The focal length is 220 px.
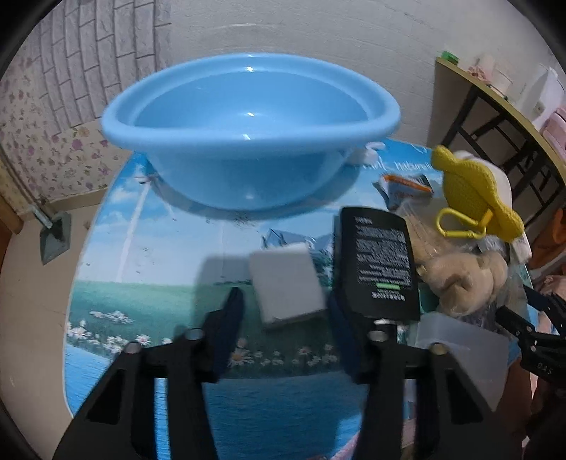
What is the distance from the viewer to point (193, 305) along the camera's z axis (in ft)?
0.427

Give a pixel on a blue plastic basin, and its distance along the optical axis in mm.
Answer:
(247, 130), 79 mm

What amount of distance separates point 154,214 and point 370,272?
0.590ft

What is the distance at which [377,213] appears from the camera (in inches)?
6.15

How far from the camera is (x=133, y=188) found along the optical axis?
7.26 inches

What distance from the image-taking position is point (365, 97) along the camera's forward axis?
0.166 meters

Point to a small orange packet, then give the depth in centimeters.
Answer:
[407,183], 16.8 centimeters

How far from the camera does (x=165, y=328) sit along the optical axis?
118 mm

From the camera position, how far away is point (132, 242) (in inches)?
5.94

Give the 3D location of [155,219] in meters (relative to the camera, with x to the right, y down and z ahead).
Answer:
(-0.113, -0.015, 0.166)

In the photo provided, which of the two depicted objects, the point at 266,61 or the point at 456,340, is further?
the point at 266,61

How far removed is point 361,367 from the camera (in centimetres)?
6.1

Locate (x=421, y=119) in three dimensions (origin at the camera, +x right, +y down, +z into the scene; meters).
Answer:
(0.580, -0.495, 0.682)

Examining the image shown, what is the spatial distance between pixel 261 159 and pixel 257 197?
4.5cm

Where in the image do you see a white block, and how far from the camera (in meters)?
(287,286), 0.115 meters

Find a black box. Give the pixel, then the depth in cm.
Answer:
[380, 261], 13.4 cm

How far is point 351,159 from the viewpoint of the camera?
0.729 feet

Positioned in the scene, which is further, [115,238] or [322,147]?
[115,238]

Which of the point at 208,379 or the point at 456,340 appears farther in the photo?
the point at 456,340

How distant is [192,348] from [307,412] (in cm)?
8.8

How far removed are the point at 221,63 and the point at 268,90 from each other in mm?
76
